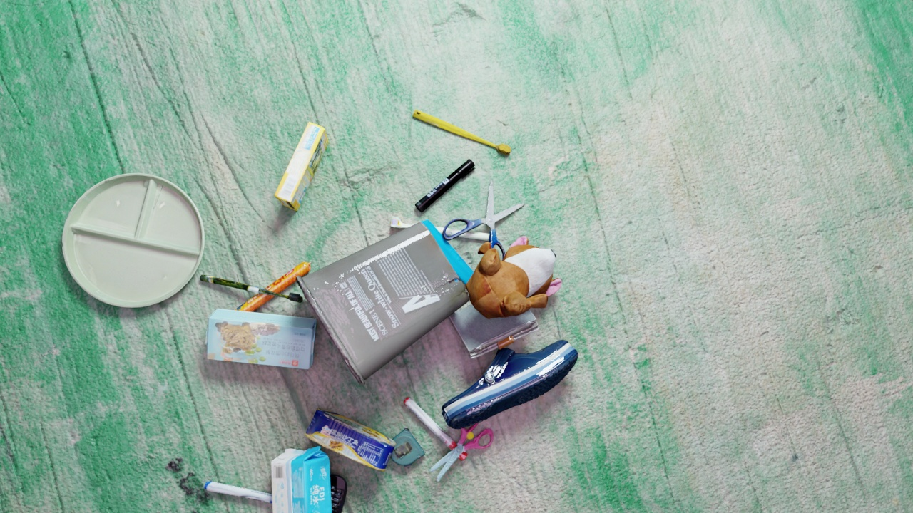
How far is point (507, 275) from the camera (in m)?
1.022
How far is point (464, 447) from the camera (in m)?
1.115
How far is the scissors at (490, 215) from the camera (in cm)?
116.1
